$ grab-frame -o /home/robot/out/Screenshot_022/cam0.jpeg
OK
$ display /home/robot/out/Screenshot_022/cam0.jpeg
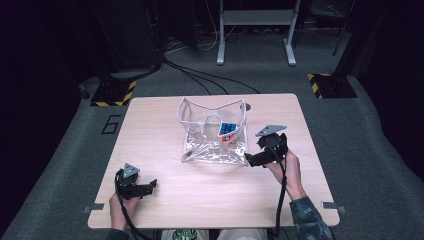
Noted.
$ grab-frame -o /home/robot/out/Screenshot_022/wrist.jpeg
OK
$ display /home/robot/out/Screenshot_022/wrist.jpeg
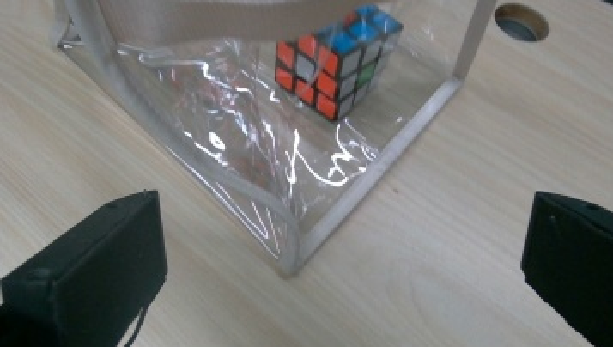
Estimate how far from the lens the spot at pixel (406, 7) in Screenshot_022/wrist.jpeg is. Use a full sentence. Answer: From the look of it, the spot at pixel (406, 7) in Screenshot_022/wrist.jpeg is 330 mm from the camera.
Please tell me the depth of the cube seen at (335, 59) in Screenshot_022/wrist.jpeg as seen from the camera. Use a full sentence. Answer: From the lens, the cube seen at (335, 59) in Screenshot_022/wrist.jpeg is about 219 mm away.
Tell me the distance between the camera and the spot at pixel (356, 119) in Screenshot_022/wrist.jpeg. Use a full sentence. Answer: The depth at the spot at pixel (356, 119) in Screenshot_022/wrist.jpeg is 268 mm.
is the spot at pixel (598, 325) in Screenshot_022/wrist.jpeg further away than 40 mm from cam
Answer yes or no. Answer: yes
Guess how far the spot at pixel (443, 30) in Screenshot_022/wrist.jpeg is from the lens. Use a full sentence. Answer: Seen from the camera, the spot at pixel (443, 30) in Screenshot_022/wrist.jpeg lies at a depth of 320 mm.
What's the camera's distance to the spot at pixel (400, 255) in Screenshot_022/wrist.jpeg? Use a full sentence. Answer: The spot at pixel (400, 255) in Screenshot_022/wrist.jpeg appears at a camera distance of 223 mm.
